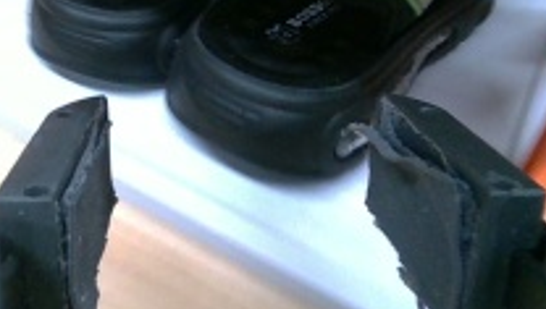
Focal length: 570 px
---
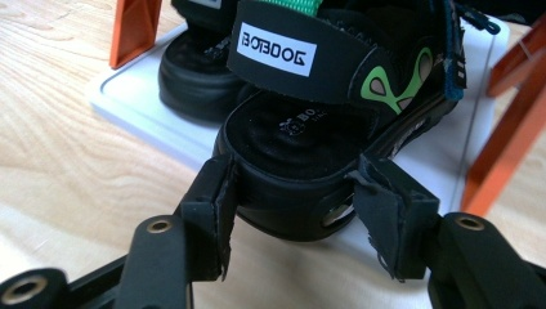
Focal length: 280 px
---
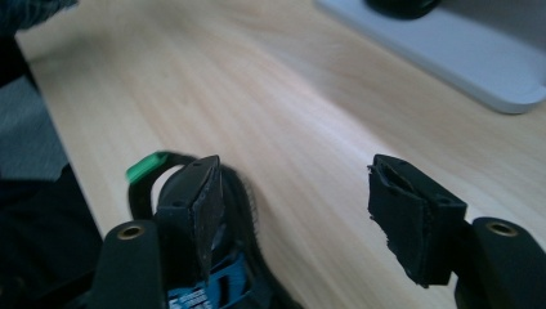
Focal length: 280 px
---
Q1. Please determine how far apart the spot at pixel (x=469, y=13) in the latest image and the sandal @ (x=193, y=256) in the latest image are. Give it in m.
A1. 0.320

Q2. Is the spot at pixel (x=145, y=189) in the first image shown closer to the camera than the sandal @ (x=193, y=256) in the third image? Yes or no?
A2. no

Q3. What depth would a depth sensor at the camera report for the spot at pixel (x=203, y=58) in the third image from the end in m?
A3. 0.181

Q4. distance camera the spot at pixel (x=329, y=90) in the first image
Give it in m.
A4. 0.173

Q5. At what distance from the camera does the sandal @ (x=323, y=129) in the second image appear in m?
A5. 0.109

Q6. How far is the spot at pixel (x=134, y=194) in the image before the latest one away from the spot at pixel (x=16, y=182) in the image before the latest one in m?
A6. 0.070

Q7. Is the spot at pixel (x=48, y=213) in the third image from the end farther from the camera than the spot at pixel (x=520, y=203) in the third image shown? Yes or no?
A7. no

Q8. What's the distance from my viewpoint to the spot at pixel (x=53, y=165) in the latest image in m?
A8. 1.014

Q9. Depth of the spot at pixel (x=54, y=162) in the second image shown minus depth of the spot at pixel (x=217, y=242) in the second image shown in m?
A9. 0.092

